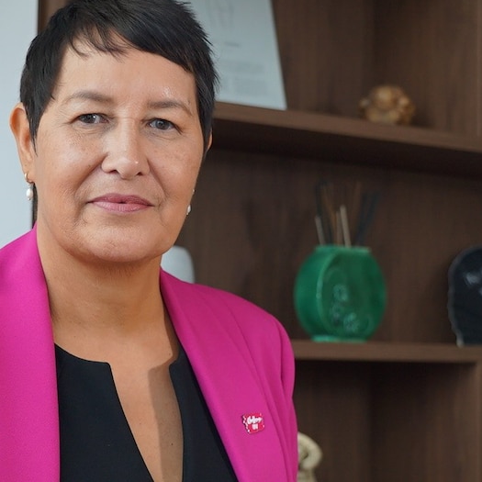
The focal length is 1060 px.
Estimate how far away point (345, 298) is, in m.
2.455
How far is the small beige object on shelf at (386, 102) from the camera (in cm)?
252.1
